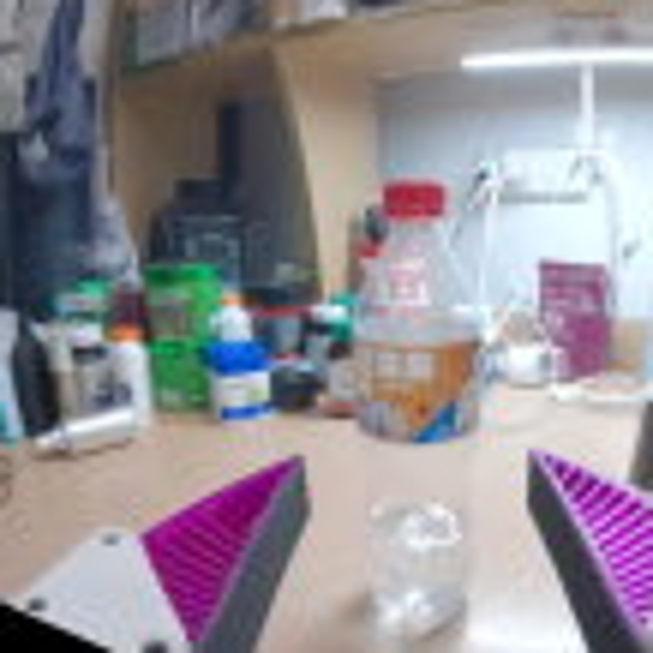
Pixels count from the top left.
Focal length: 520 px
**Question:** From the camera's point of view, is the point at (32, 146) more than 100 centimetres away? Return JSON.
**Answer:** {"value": false}

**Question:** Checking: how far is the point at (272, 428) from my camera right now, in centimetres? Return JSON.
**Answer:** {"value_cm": 59.0}

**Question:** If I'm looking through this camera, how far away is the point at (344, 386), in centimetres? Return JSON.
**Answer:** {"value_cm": 60.3}

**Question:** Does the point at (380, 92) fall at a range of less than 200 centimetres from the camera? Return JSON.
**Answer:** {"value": true}

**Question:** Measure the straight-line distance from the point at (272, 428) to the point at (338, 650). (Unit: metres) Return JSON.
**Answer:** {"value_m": 0.346}

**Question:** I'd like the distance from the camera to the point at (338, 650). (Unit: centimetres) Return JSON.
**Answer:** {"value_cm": 25.7}

